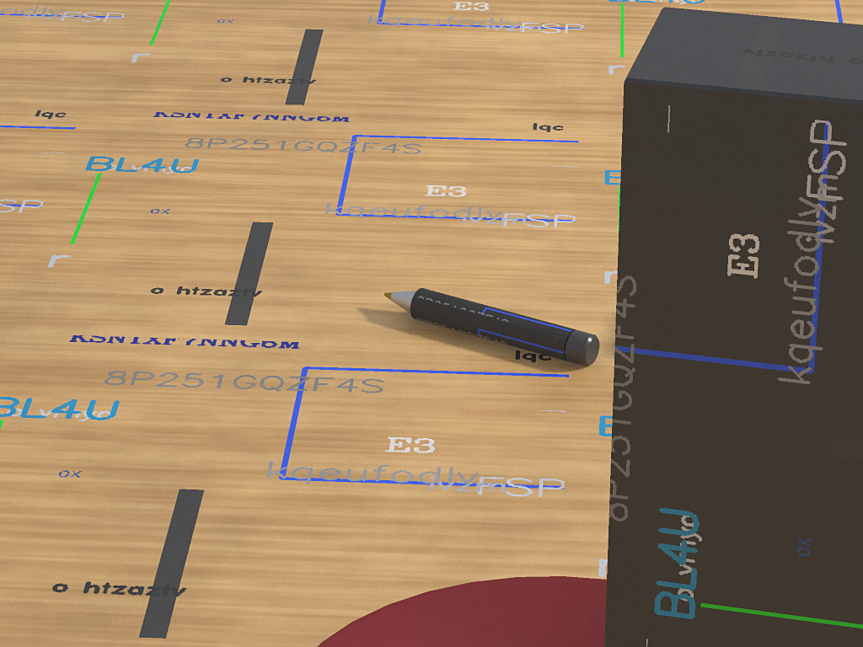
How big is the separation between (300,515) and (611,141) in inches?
15.57

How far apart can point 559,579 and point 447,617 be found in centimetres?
4.4

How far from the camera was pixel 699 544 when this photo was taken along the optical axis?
76.3cm

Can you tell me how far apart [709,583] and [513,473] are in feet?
1.369

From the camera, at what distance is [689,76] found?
0.713m

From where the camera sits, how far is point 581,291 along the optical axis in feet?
4.364

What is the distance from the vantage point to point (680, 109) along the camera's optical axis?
0.712 meters

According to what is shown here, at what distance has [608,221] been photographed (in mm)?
1397

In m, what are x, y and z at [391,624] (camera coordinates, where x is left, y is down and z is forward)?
(0.014, 0.106, 1.044)

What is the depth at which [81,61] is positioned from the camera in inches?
62.09

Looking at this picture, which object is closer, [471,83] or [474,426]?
[474,426]

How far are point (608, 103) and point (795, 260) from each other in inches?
31.98

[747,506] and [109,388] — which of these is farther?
[109,388]

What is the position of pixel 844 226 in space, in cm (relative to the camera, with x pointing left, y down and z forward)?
(-9.9, -2.3, 71.5)

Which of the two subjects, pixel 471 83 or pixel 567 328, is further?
pixel 471 83

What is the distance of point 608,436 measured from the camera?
1210mm

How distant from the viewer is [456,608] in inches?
41.54
